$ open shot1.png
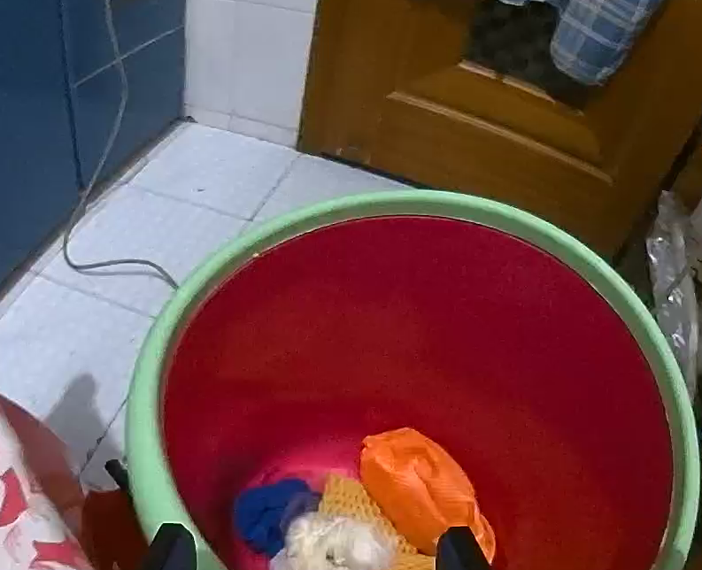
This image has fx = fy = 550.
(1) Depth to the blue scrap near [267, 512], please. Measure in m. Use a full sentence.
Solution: Seen from the camera, the blue scrap near [267, 512] lies at a depth of 0.354 meters.
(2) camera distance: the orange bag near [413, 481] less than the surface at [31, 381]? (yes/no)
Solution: yes
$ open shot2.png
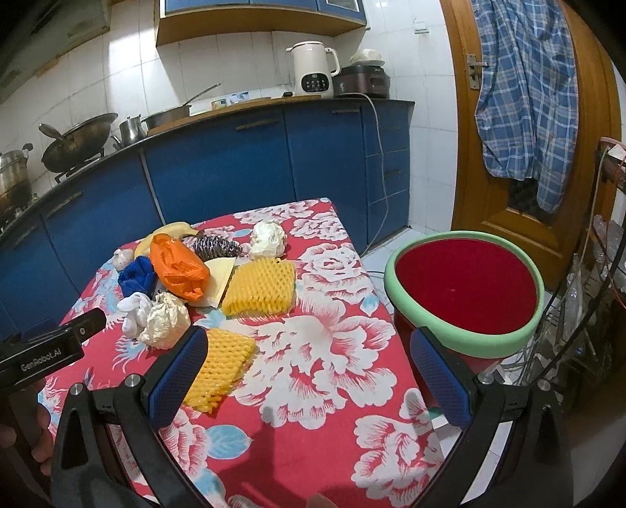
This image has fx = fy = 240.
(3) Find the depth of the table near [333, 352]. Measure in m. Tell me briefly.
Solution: The depth at the table near [333, 352] is 0.201 meters.
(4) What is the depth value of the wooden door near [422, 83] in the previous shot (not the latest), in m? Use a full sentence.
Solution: The estimated depth of the wooden door near [422, 83] in the previous shot (not the latest) from the camera is 1.056 meters.
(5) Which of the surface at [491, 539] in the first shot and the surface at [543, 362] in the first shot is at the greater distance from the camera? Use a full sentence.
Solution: As for the surface at [491, 539] in the first shot and the surface at [543, 362] in the first shot, the farther away is the surface at [491, 539] in the first shot.
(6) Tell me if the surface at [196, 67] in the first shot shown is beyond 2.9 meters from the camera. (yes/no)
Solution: no
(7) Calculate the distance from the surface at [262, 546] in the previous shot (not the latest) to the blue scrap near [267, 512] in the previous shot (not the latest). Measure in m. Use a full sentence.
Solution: The distance of the surface at [262, 546] in the previous shot (not the latest) from the blue scrap near [267, 512] in the previous shot (not the latest) is about 0.025 meters.
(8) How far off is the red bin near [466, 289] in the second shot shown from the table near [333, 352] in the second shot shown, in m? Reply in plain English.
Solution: Straight-line distance, the table near [333, 352] in the second shot shown to the red bin near [466, 289] in the second shot shown: 0.341 meters.
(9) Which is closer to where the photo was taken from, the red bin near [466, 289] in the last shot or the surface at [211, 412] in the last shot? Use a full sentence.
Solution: Of the red bin near [466, 289] in the last shot and the surface at [211, 412] in the last shot, the lower depth value goes to the surface at [211, 412] in the last shot.
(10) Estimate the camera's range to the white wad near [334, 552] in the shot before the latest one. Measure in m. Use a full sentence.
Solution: Along the camera's viewing axis, the white wad near [334, 552] in the shot before the latest one is 0.333 meters out.
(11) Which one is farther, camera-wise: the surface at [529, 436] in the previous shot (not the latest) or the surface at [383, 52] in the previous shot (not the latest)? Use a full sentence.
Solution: Depth comparison of the surface at [529, 436] in the previous shot (not the latest) and the surface at [383, 52] in the previous shot (not the latest): the farther is the surface at [383, 52] in the previous shot (not the latest).
